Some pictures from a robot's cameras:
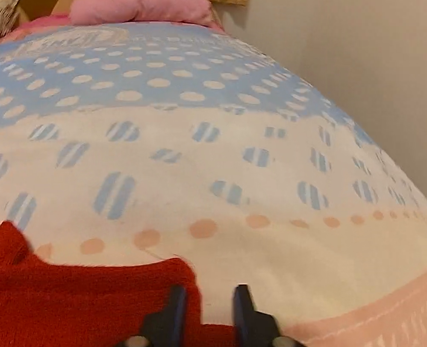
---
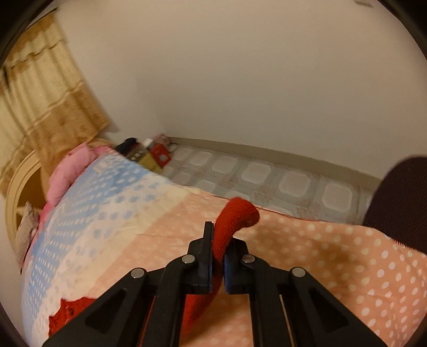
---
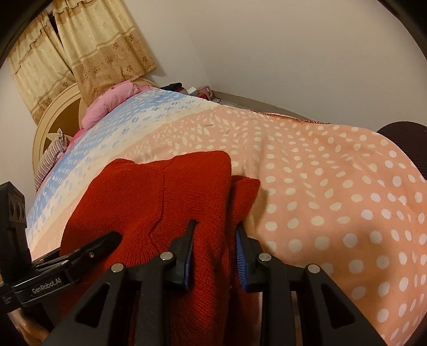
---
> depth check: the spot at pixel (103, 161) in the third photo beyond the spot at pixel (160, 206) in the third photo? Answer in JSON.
{"result": true}
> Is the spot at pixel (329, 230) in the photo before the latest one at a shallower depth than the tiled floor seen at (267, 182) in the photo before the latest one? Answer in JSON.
{"result": true}
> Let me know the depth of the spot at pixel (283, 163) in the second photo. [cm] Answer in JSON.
{"result_cm": 111.1}
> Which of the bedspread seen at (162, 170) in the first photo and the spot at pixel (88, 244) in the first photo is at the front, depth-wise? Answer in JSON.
{"result": "spot at pixel (88, 244) in the first photo"}
